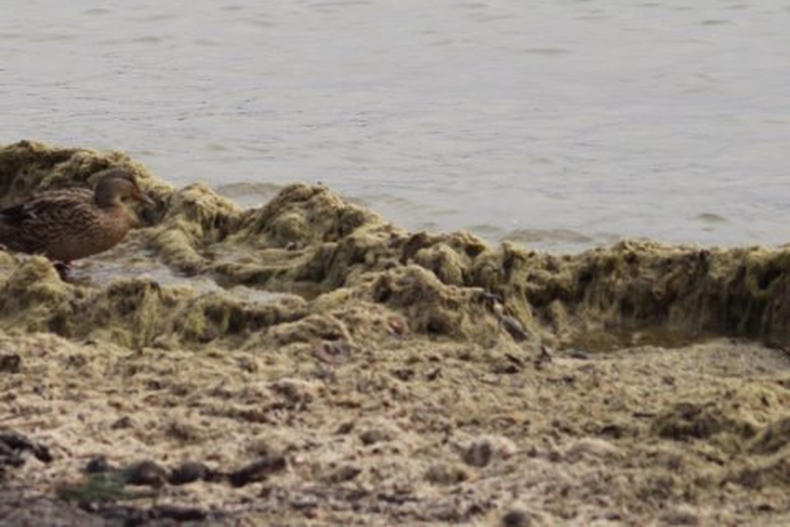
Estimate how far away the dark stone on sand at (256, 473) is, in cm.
1111.7
